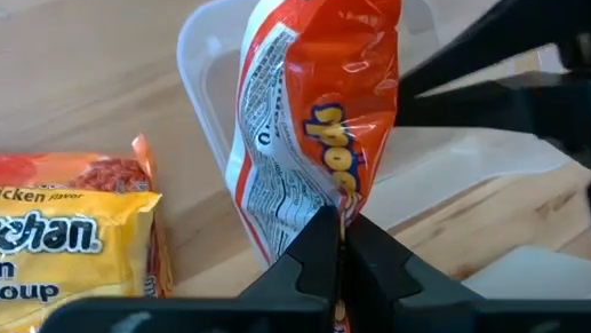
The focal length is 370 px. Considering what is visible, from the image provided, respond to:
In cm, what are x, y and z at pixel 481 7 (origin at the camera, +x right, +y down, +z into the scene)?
(14.1, -12.0, 27.2)

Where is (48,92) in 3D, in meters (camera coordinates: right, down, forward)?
(-0.135, -0.041, 0.204)

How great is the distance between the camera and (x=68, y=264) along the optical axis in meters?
0.156

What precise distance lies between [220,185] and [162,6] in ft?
0.365

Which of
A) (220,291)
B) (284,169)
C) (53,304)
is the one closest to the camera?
(284,169)

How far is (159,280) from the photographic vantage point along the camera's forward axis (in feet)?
0.650

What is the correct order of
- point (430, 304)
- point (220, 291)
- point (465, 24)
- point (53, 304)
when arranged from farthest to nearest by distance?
point (465, 24) > point (220, 291) > point (53, 304) > point (430, 304)

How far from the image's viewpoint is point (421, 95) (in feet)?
0.460

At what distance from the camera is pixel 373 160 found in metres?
0.096

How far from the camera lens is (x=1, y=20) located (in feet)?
0.636

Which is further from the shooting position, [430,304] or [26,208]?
[26,208]

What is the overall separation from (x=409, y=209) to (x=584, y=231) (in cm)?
19.3

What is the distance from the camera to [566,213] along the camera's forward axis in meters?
0.326

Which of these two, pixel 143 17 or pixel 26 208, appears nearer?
pixel 26 208

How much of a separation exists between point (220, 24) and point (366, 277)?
19.4cm

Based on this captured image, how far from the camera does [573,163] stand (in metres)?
0.319

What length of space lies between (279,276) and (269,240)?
0.169 ft

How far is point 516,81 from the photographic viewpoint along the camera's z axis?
131 mm

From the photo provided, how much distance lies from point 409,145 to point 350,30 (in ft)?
0.638

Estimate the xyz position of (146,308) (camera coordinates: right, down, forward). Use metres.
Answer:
(-0.014, 0.013, 0.035)

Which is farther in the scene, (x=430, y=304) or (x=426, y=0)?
(x=426, y=0)

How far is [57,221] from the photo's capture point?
0.522ft

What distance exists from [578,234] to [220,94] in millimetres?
344
